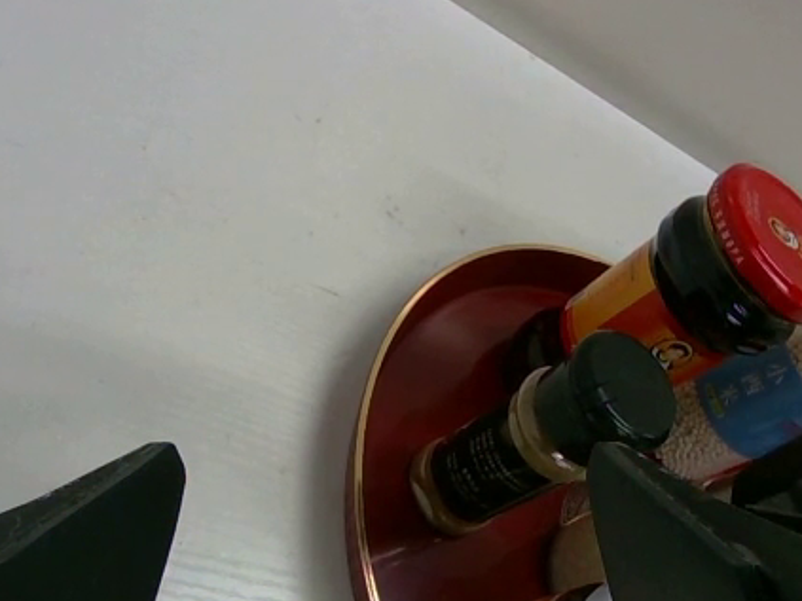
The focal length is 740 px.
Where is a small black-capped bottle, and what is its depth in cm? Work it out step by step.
Pixel: (526, 448)
Endpoints: (520, 387), (562, 482)
Size in the image = sqrt((562 - 520)^2 + (482 - 387)^2) = 104 px
True size ≈ 3.5 cm
Distance = focal length * true size / size in the image = 740 * 3.5 / 104 = 24.9 cm
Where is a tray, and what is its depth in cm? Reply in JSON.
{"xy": [421, 581], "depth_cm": 28.4}
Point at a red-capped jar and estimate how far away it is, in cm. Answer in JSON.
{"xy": [736, 268], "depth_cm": 25.4}
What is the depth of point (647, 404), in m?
0.228
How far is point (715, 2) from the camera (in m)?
0.502
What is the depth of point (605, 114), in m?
0.533
